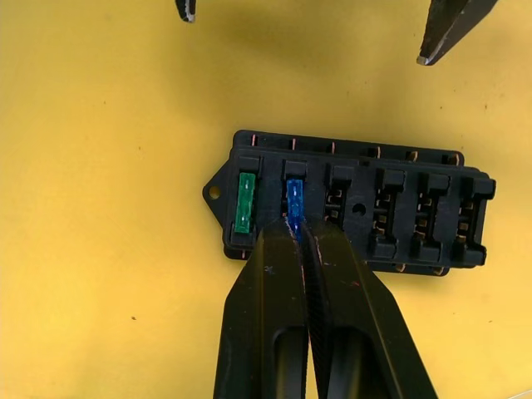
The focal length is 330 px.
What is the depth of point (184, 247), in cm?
13.1
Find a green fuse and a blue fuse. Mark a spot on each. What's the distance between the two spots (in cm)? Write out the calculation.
Green fuse: at (244, 203), depth ~ 11.0 cm
Blue fuse: at (294, 197), depth ~ 10.8 cm
Gap across the image ~ 1.7 cm
Depth gap = 11.0 - 10.8 = 0.2 cm
Straight-line distance = sqrt(gap across the image**2 + depth gap**2) = sqrt(1.7**2 + 0.2**2) = 1.7 cm
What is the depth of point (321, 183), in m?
0.11
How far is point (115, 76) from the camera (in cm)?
12.7
